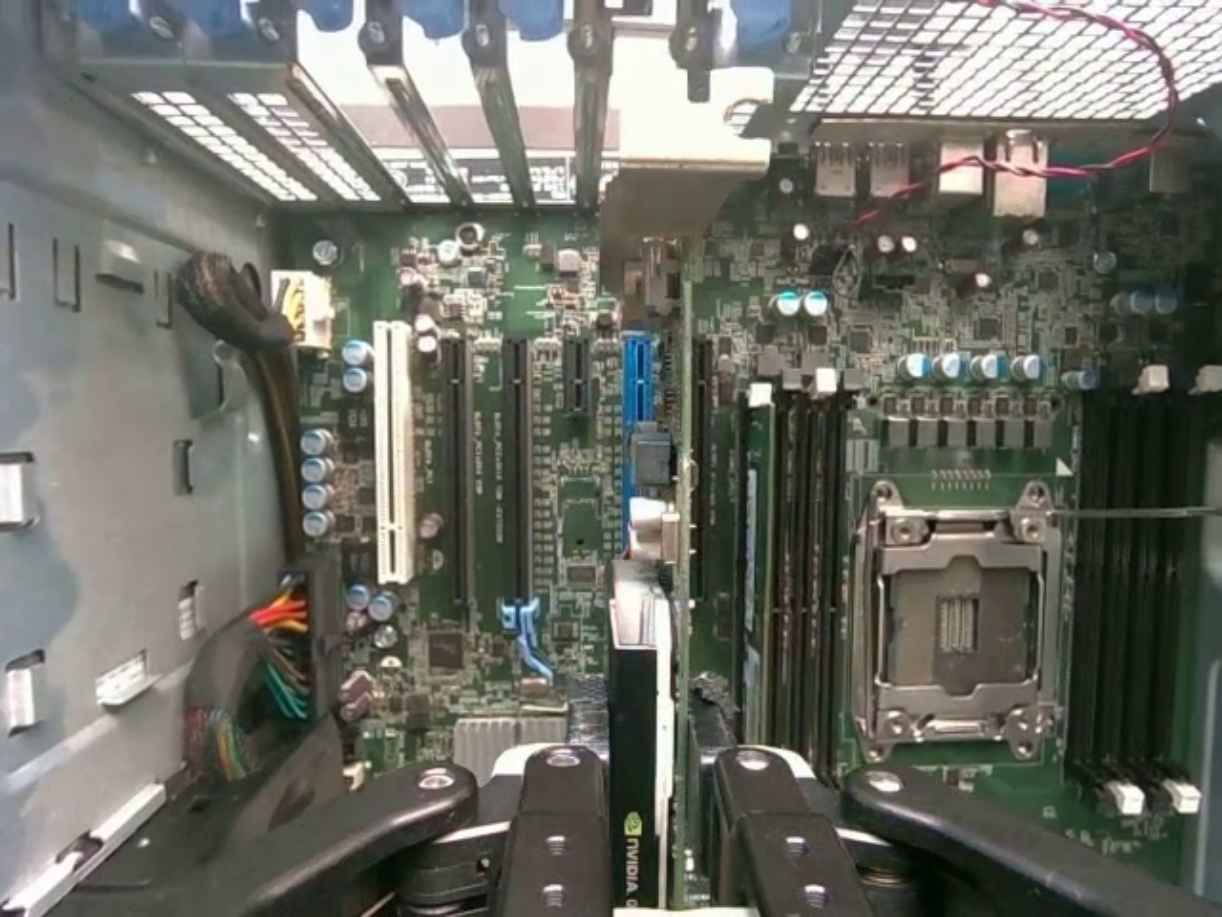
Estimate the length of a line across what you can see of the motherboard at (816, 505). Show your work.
Real span ~ 31.6 cm
Edges: (302, 469), (1193, 533)
Apparent span = sqrt((1193 - 302)**2 + (533 - 469)**2) = 893 px
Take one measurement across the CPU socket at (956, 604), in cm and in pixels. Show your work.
Real span ~ 8.3 cm
Edges: (956, 511), (956, 740)
Apparent span = 740 - 511 = 229 px
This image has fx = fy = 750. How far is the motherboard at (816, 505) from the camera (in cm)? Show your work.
Depth = focal length * real span / apparent span = 750 * 31.6 / 893 = 26.5 cm
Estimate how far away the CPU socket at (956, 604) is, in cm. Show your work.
Depth = focal length * real span / apparent span = 750 * 8.3 / 229 = 27.2 cm
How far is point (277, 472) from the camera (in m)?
0.253
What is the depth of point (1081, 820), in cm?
27.7
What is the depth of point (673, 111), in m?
0.110
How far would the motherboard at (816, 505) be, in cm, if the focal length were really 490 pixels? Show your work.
Depth = focal length * real span / apparent span = 490 * 31.6 / 893 = 17.3 cm
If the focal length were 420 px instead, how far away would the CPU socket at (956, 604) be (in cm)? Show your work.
Depth = focal length * real span / apparent span = 420 * 8.3 / 229 = 15.2 cm
